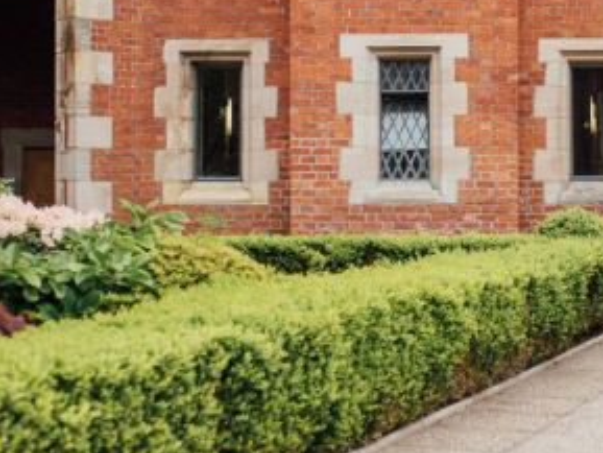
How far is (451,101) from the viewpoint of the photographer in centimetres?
1213

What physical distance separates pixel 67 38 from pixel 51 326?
786 centimetres

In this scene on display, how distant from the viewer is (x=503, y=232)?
11864mm

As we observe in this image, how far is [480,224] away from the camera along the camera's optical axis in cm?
1204

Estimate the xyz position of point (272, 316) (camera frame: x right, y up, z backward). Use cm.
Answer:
(-13, -42, -542)

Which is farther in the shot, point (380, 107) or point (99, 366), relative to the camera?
point (380, 107)

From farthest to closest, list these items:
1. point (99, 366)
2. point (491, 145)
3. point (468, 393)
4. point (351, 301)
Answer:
point (491, 145) > point (468, 393) > point (351, 301) > point (99, 366)

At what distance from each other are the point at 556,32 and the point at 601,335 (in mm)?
4001

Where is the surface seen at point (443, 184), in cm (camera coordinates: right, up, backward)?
(152, 45, -1212)

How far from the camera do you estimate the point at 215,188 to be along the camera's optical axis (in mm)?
12809

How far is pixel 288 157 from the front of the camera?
12572 millimetres

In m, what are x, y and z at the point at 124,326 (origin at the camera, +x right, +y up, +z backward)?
(-0.79, -0.45, -5.32)

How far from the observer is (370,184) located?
12260mm

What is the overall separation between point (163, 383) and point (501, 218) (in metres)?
7.90

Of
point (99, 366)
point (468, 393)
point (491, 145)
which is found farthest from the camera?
point (491, 145)

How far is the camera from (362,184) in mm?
12239

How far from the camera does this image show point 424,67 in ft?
40.6

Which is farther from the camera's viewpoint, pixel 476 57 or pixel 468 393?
pixel 476 57

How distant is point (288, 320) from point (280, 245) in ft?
20.0

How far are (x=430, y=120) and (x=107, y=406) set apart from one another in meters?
8.39

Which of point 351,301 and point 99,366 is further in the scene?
point 351,301

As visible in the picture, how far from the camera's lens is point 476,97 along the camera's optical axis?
12.1m

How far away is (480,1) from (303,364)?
24.7 feet
